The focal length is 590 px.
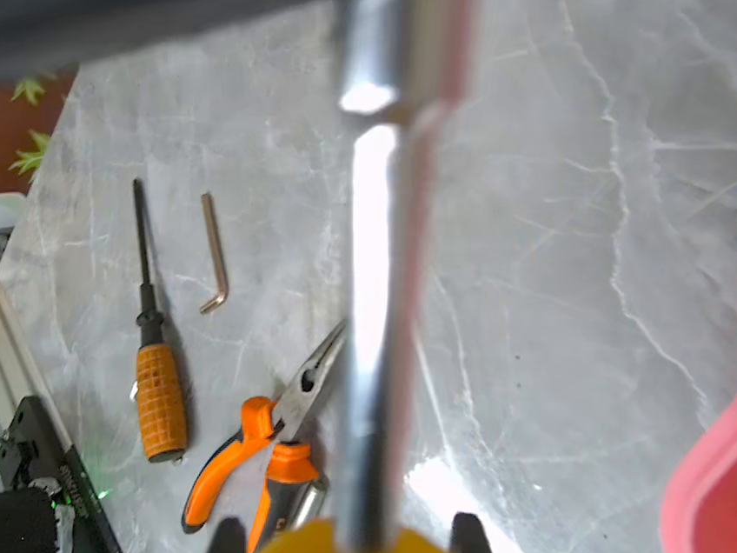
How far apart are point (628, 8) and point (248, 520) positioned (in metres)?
0.298

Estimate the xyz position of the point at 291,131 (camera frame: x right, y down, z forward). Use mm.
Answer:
(-45, -80, 335)

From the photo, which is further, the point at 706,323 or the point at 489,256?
the point at 489,256

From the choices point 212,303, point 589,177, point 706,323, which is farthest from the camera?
point 212,303

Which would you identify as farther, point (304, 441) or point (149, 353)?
point (149, 353)

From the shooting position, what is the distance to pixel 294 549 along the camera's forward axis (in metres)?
0.067

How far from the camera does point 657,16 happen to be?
0.229m

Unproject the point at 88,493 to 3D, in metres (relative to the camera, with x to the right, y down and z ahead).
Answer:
(-0.200, 0.143, 0.417)

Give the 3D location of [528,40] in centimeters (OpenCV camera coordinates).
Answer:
(7.0, -9.8, 25.7)

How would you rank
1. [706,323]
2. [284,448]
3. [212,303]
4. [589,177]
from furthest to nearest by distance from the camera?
[212,303] → [284,448] → [589,177] → [706,323]

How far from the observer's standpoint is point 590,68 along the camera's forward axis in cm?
24.1

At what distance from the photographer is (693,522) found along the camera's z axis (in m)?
0.151

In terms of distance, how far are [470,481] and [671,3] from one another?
0.196 m

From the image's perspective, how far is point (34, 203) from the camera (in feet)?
1.677

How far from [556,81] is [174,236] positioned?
10.22 inches

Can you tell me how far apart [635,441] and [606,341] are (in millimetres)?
34

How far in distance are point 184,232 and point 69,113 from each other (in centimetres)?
20.5

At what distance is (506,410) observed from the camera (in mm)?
252

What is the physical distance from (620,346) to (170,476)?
275 millimetres

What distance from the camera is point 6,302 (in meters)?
0.522

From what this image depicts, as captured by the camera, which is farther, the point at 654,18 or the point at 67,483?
the point at 67,483

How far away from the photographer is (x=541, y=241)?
0.248 metres

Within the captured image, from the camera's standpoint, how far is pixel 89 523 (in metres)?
0.408
